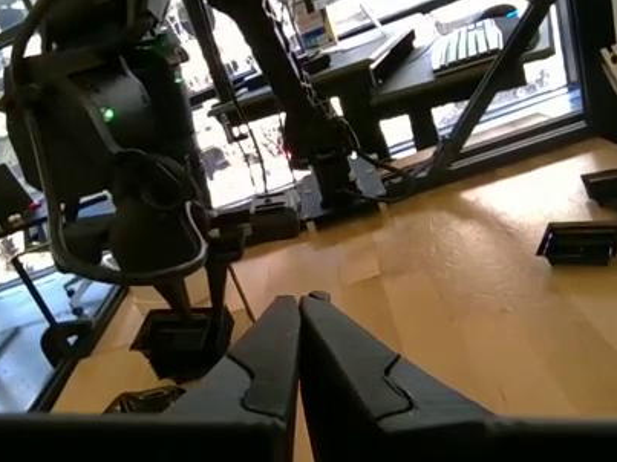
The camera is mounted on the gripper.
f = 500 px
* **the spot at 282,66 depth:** 0.62 m
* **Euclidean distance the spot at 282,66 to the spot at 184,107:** 0.30 m
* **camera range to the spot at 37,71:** 0.26 m
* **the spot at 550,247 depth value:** 0.50 m
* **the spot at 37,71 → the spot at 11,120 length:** 0.04 m
